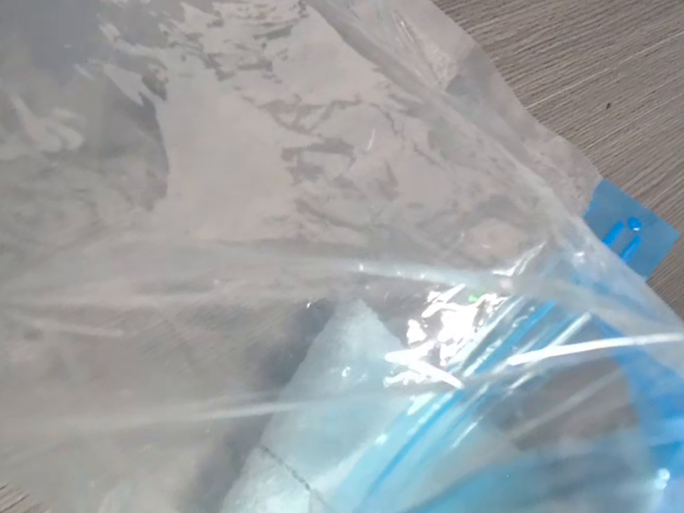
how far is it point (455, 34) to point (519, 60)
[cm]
5.3 centimetres

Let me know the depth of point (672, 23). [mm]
475 millimetres

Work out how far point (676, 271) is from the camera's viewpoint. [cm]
43.1 centimetres

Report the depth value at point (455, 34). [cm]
34.5 centimetres

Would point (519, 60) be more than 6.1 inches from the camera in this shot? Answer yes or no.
Yes

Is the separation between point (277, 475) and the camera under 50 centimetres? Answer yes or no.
Yes

